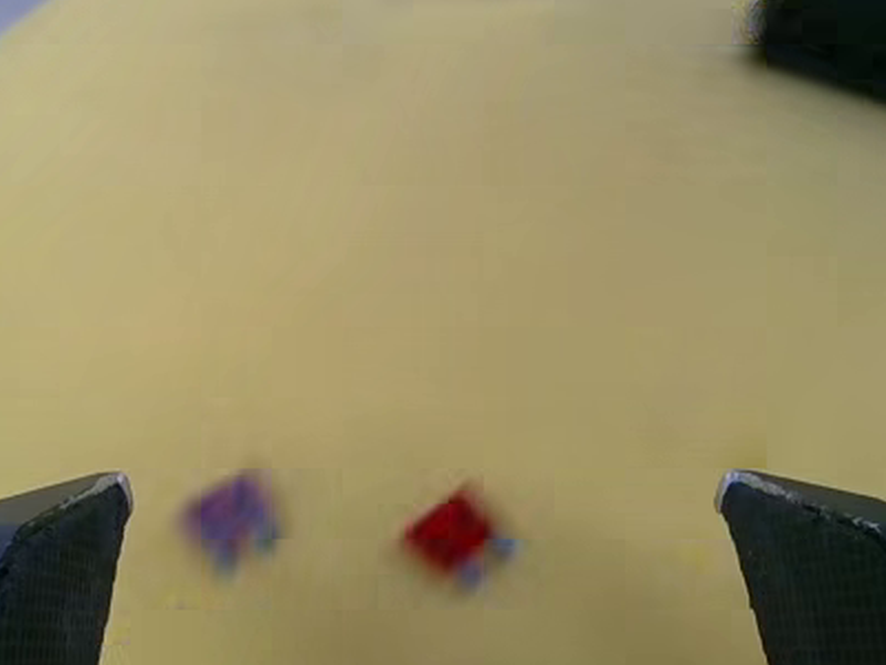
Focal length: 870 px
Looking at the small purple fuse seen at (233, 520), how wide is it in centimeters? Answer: 1.8
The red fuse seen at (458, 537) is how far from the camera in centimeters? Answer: 17.9
